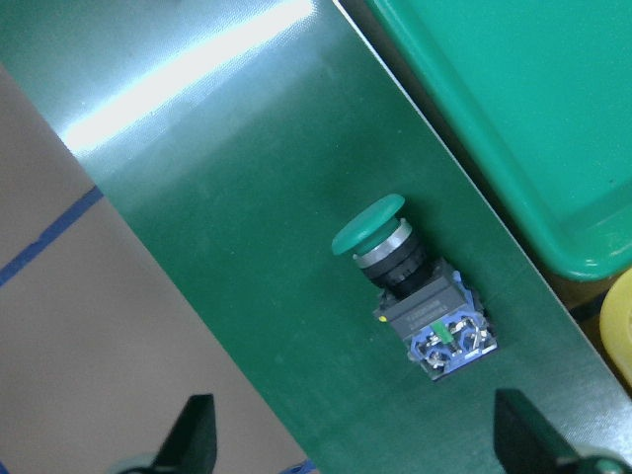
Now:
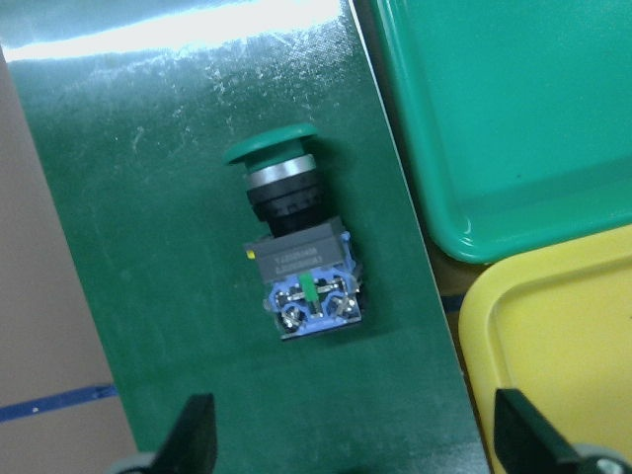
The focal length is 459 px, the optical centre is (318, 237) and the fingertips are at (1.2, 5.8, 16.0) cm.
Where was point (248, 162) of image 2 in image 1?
[356, 248]
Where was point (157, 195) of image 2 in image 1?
[281, 286]
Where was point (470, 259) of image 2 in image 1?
[595, 277]
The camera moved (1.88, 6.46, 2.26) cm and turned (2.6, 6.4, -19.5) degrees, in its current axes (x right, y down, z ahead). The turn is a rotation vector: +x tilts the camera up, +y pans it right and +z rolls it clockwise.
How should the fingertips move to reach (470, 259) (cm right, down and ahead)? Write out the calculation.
Same point in image 1: (595, 277)
Lens distortion: small
Without the rotation = (595, 277) rotated by (-2.6, -6.4, 19.5) degrees = (502, 373)
Parallax in y = 373 - 259 = 114 px
Pixels from centre = 373 - 237 = 136 px
Depth = (focal length × move down - pixels from centre × move ahead) / parallax = (459 × 6.46 - 136 × 2.26) / 114 = (2965.14 - 307.36) / 114 = 2657.78 / 114 = 23.3 cm
Right of the camera = (x - centre x) × depth / focal length = (470 - 318) × 23.3 / 459 = 7.7 cm
Down from the camera = (y - centre y) × depth / focal length = (259 - 237) × 23.3 / 459 = 1.1 cm
Offset = (right, down, depth) - fingertips = (7.7, 1.1, 23.3) - (1.2, 5.8, 16.0) = (6.5, -4.7, 7.3) cm
Would closing now pinch that exact spot? no
